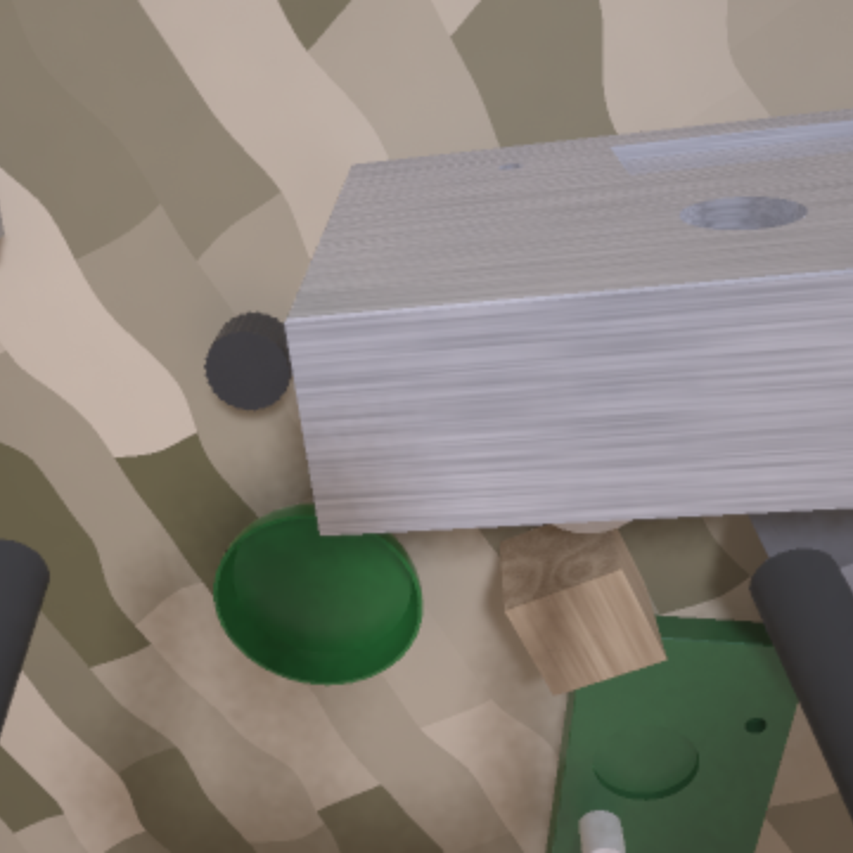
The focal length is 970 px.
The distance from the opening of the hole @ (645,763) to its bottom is 3 millimeters.
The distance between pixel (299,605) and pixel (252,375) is 89 millimeters.
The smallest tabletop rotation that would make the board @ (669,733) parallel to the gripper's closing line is 89 deg.
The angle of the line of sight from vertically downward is 27 deg.
